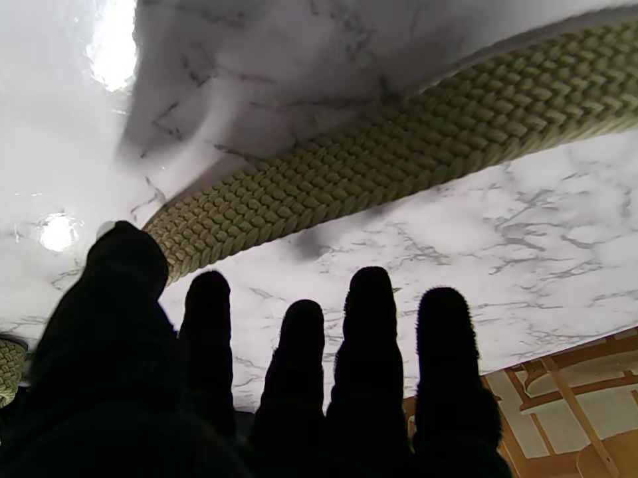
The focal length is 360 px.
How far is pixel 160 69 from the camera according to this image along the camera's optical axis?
0.319ft

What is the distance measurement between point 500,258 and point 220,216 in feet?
0.548

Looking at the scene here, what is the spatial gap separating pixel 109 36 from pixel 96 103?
2.1cm

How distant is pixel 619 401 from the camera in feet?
1.625

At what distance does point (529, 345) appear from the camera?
367 millimetres

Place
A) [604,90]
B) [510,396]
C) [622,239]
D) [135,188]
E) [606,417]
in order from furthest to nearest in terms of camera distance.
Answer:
[510,396], [606,417], [622,239], [135,188], [604,90]

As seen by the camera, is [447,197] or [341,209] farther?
[447,197]

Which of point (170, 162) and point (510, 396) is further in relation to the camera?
point (510, 396)

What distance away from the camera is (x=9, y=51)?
3.36 inches

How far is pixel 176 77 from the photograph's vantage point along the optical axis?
0.100 meters

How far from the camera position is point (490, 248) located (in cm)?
20.6

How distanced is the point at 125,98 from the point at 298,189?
0.058 m

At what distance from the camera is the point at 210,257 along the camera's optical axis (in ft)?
0.403

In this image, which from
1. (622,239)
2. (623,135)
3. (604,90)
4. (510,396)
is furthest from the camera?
(510,396)

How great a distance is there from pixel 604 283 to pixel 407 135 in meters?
0.239

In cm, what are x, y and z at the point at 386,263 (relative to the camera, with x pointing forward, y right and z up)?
(20.2, 3.6, -1.3)

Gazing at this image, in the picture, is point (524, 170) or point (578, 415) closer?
point (524, 170)

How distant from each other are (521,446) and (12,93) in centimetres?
65.0

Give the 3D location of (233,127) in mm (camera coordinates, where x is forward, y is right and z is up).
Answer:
(116, -28, 36)

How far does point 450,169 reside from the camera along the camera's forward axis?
109 mm

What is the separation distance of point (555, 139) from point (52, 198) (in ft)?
0.537

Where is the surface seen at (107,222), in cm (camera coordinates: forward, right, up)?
(14.0, -8.6, 0.7)

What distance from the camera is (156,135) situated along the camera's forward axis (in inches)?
4.45
